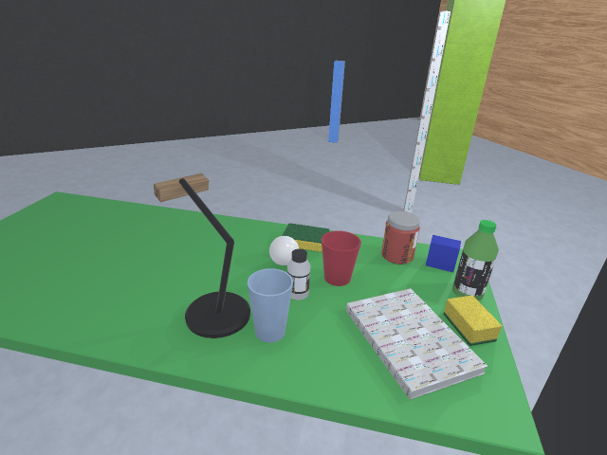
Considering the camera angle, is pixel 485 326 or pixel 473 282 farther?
pixel 473 282

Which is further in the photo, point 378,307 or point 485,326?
point 378,307

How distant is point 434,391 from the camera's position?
615mm

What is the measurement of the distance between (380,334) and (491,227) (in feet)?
0.97

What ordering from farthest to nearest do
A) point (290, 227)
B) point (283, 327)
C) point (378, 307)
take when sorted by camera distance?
point (290, 227) → point (378, 307) → point (283, 327)

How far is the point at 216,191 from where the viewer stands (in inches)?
110.51

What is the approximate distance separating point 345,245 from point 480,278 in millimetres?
276

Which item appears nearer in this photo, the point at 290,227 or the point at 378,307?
the point at 378,307

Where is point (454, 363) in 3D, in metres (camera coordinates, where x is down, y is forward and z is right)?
(0.220, 0.643, 0.245)

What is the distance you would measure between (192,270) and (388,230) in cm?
44.5

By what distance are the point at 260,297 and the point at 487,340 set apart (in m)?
0.41

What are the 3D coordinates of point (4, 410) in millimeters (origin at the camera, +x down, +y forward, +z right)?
(584, 1264, -952)

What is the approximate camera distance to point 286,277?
683 millimetres

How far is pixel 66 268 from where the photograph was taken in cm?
85.6

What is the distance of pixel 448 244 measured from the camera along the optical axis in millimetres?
886

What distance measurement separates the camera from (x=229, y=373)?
0.63 meters

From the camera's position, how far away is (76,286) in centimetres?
80.4

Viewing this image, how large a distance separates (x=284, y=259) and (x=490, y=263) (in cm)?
41.7

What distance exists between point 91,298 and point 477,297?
769mm

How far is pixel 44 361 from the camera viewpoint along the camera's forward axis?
1441mm

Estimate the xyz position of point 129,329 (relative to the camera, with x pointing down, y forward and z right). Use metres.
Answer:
(0.181, 0.705, -0.309)

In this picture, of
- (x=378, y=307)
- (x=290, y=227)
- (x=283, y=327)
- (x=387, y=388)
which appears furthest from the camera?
(x=290, y=227)

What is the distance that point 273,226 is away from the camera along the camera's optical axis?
1.06 metres
